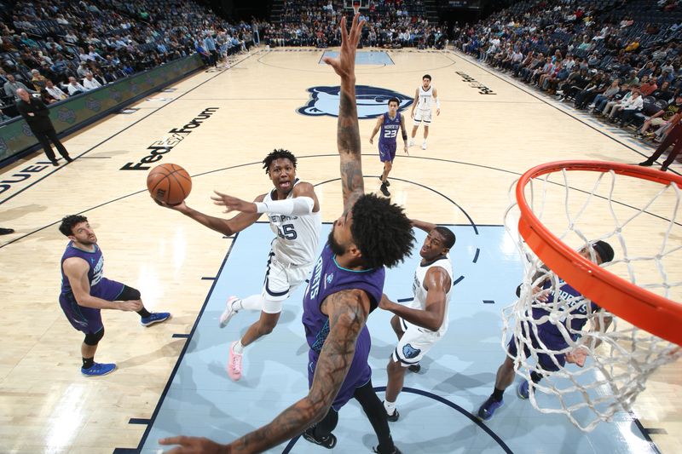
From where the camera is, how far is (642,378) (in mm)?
2027

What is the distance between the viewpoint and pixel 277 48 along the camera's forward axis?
1053 inches

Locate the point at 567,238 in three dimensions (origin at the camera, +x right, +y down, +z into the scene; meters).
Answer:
(3.25, 0.16, 5.53)

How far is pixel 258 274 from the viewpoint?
191 inches

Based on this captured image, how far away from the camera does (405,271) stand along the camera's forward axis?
4898 mm

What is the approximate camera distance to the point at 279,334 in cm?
397

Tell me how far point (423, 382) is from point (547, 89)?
1496 centimetres

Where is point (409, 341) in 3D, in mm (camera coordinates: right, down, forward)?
(510, 856, 2859)

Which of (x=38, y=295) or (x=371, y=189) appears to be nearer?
(x=38, y=295)

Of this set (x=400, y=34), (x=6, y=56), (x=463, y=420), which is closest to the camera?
(x=463, y=420)

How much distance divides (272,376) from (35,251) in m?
4.10

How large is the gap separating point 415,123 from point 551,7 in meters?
23.0

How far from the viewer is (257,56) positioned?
75.3 ft

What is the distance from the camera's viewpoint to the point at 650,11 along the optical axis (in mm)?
17250

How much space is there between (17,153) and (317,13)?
27.4 m

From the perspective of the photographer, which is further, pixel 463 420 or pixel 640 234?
pixel 640 234

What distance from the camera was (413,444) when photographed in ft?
9.71

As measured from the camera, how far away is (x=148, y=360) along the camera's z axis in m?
3.67

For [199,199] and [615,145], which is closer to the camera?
[199,199]

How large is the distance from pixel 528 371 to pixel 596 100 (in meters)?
12.5

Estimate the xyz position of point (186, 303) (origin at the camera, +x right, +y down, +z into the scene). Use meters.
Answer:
(-1.76, 0.87, 4.38)

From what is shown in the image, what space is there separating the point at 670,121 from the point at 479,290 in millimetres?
8319

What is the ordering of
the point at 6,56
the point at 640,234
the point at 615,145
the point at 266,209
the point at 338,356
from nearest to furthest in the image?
1. the point at 338,356
2. the point at 266,209
3. the point at 640,234
4. the point at 615,145
5. the point at 6,56
